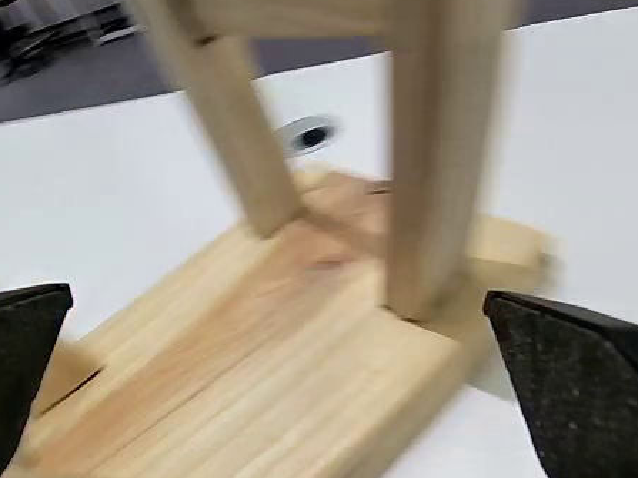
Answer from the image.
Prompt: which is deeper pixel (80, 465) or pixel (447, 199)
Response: pixel (80, 465)

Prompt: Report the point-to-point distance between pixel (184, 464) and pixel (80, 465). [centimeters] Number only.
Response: 5.2

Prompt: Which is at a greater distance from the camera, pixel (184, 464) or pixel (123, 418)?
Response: pixel (123, 418)

